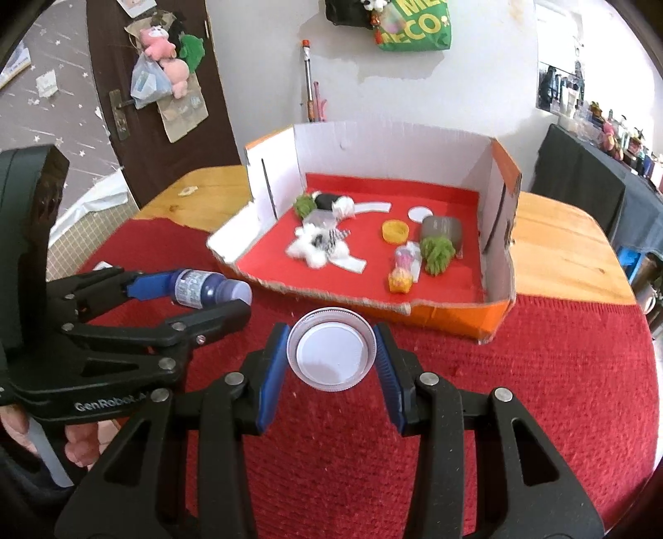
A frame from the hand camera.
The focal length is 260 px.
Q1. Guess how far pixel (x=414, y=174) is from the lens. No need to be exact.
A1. approx. 12 inches

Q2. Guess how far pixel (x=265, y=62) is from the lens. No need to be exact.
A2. approx. 41 inches

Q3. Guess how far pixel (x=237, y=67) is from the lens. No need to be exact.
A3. approx. 43 inches

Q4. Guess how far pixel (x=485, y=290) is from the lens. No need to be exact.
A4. approx. 8 inches

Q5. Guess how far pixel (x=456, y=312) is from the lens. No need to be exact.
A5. approx. 6 inches

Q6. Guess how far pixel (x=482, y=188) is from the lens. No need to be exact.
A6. approx. 11 inches

